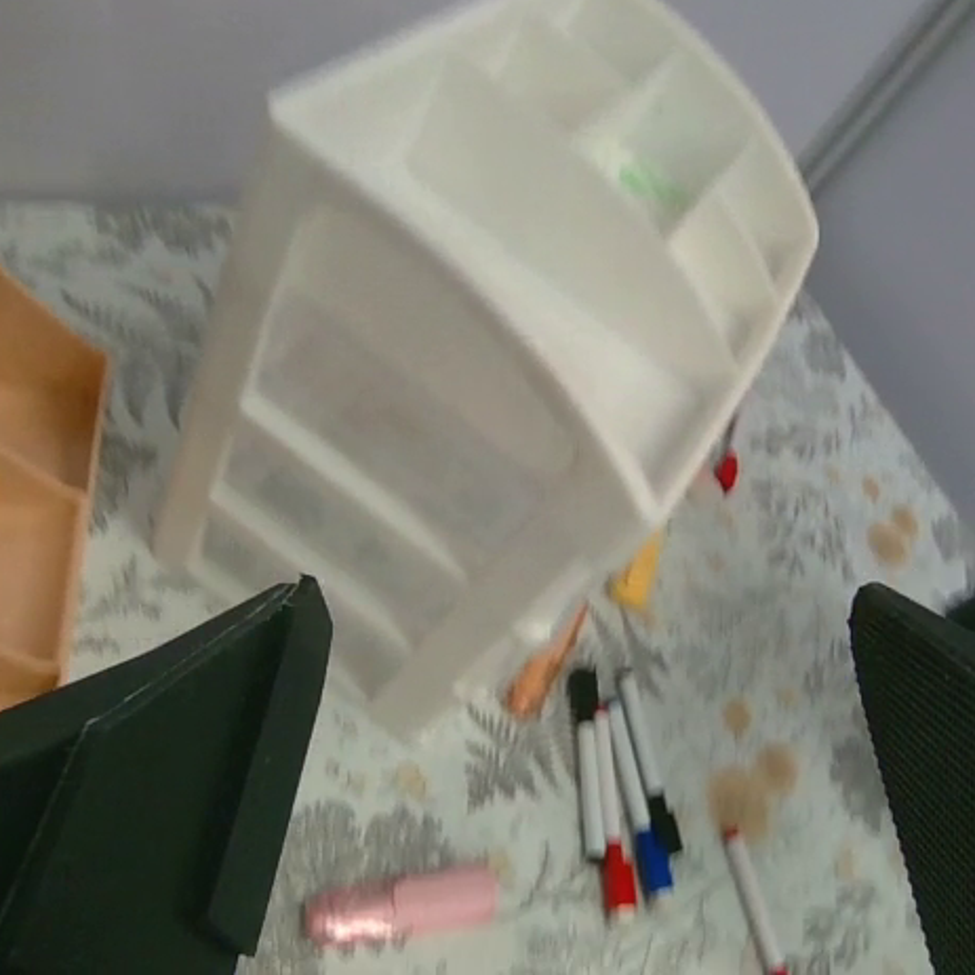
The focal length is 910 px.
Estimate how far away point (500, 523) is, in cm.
32.3
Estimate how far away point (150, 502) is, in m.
0.45
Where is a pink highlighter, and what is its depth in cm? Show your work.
Location: (409, 906)
Edges: (305, 924), (496, 891)
Apparent span = √((496 - 305)² + (924 - 891)²) = 194 px
Real span ≈ 8.4 cm
Distance from the camera = focal length × real span / apparent span = 910 × 8.4 / 194 = 39.4 cm
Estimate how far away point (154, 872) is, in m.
0.09
